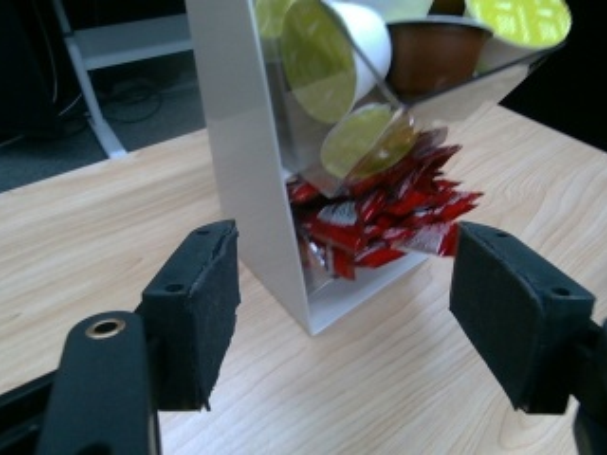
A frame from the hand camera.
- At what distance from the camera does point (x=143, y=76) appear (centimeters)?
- Roughly 205.4 cm
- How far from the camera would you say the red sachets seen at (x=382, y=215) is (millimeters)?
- Roughly 267 mm
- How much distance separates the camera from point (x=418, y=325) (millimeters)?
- Roughly 320 mm
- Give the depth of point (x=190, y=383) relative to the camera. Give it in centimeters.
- Roughly 7.1 cm
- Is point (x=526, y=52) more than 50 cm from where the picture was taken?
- No
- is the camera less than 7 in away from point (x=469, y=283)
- Yes
